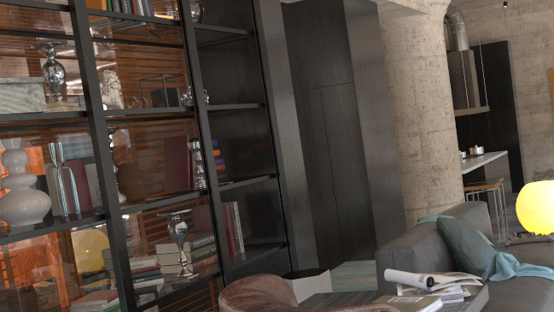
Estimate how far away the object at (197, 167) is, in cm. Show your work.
Edge pixels: (194, 139), (201, 189)
Real span ≈ 31.9 cm
Span in pixels = sqrt((201 - 194)^2 + (189 - 139)^2) = 50 px
Focal length ≈ 760 px
Distance = focal length * real span / span in pixels = 760 * 31.9 / 50 = 484.9 cm
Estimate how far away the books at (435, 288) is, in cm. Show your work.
Edge pixels: (396, 288), (458, 283)
Real span ≈ 25.7 cm
Span in pixels = sqrt((458 - 396)^2 + (288 - 283)^2) = 62 px
Distance = focal length * real span / span in pixels = 760 * 25.7 / 62 = 315.0 cm
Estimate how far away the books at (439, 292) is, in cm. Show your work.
Edge pixels: (397, 290), (470, 292)
Real span ≈ 30.0 cm
Span in pixels = sqrt((470 - 397)^2 + (292 - 290)^2) = 73 px
Distance = focal length * real span / span in pixels = 760 * 30.0 / 73 = 312.3 cm
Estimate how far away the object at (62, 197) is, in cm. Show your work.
Edge pixels: (52, 142), (68, 220)
Real span ≈ 42.9 cm
Span in pixels = sqrt((68 - 52)^2 + (220 - 142)^2) = 80 px
Distance = focal length * real span / span in pixels = 760 * 42.9 / 80 = 407.6 cm
